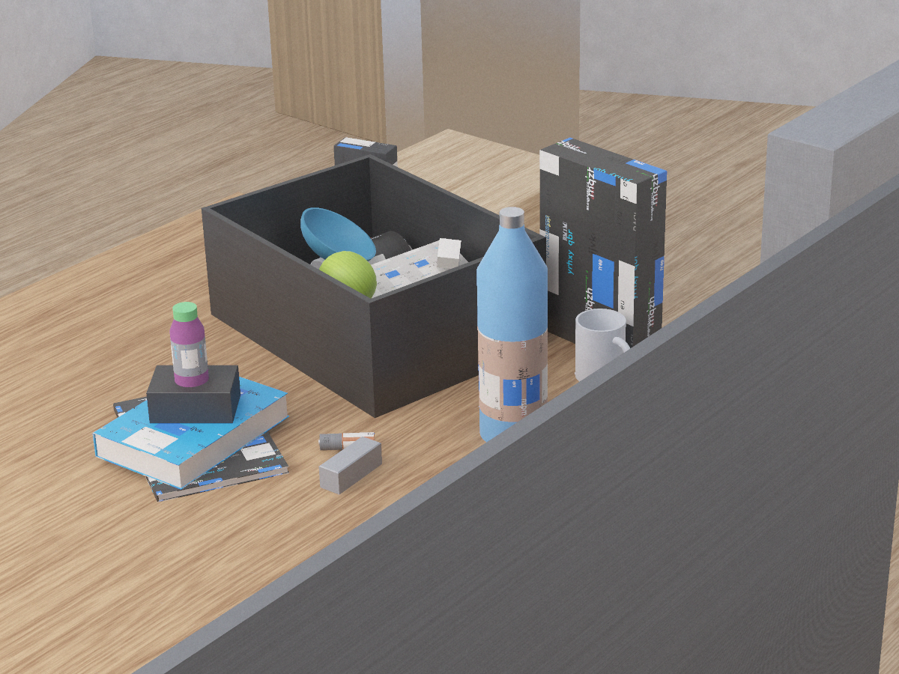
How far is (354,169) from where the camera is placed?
283.1 cm

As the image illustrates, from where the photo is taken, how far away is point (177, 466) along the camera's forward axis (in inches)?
91.02

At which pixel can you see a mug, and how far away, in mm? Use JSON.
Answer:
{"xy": [598, 340], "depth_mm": 2515}

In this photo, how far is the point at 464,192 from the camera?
4.097m

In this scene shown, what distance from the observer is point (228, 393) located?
2372 mm

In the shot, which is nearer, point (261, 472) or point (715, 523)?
point (715, 523)

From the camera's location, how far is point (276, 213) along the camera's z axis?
2766 millimetres

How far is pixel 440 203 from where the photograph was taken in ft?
8.953

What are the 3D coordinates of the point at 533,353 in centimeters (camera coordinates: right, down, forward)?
(10.4, 2.0, 235.4)

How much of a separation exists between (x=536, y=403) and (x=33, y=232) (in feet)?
10.308

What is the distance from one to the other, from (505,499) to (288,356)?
0.903 m

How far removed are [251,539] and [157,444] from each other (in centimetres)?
19.9

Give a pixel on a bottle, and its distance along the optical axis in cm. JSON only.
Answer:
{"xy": [511, 327], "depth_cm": 232.9}

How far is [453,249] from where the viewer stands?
2646 millimetres

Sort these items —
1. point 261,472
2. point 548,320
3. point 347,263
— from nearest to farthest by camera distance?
point 261,472, point 347,263, point 548,320

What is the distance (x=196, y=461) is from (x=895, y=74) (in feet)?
8.078

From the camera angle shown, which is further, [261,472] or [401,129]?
[401,129]

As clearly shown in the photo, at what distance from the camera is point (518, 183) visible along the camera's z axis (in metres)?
4.134

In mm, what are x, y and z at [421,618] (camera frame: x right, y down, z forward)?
(-26, 256, 1716)
